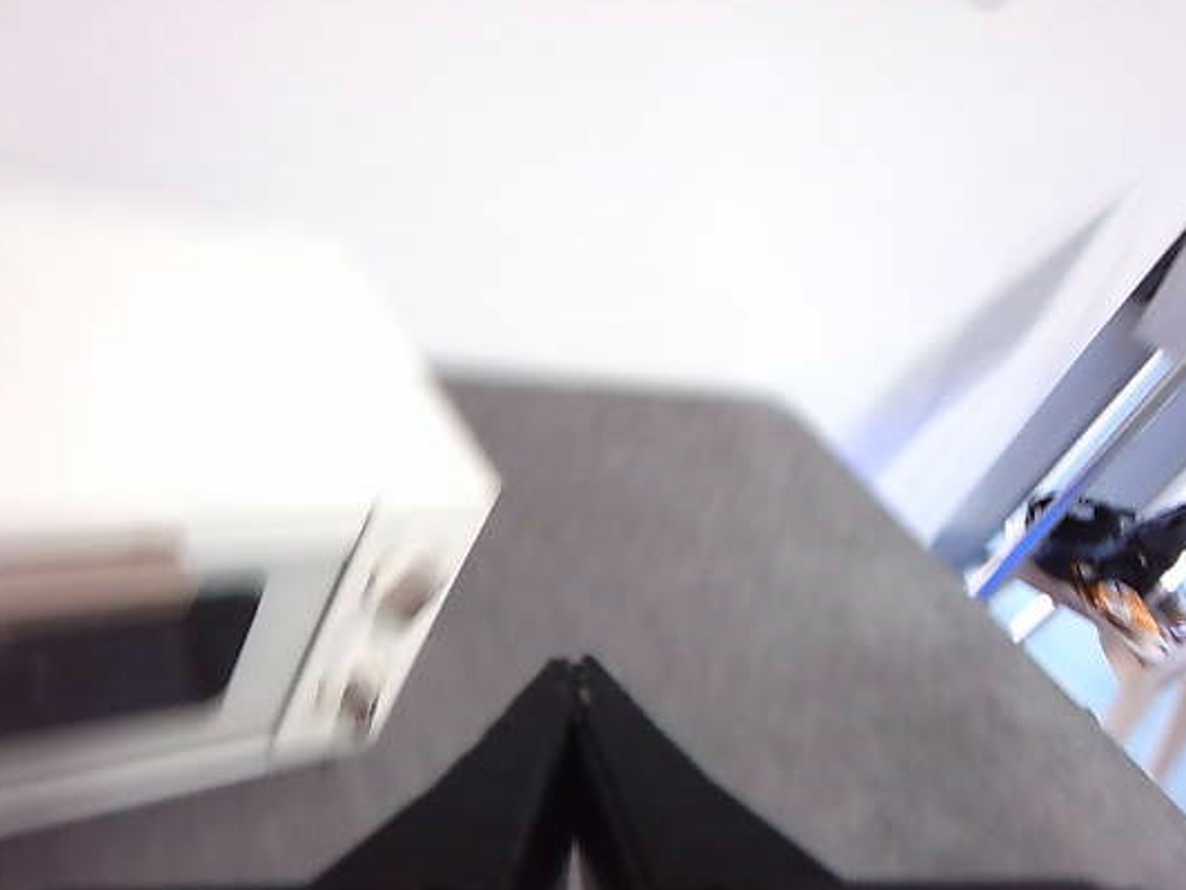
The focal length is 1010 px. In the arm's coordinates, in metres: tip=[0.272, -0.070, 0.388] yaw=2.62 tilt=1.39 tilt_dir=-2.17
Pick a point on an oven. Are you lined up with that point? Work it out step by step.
Oven: at (176, 555)
Where the gripper would land if lowered straight down: below the picture
Gap right in the picture ≈ -0.086 m
Gap up in the picture ≈ 0.223 m
Picture right, in the arm's axes = (cos(yaw), sin(yaw)) = (cos(2.62), sin(2.62)) = (-0.867, 0.498)
Picture up, in the arm's axes = (-sin(yaw), cos(yaw)) = (-0.498, -0.867)
Move = gap right × picture right + gap up × picture up = -0.086 × (-0.867, 0.498) + 0.223 × (-0.498, -0.867) = (-0.036, -0.236) m
New position = tip + move = (0.272, -0.070) + (-0.036, -0.236) = (0.236, -0.306) m
Length of the move = √((-0.036)² + (-0.236)²) = 0.239 m
Lined up (within 0.02 m)? 0.239 ≥ 0.02, so no
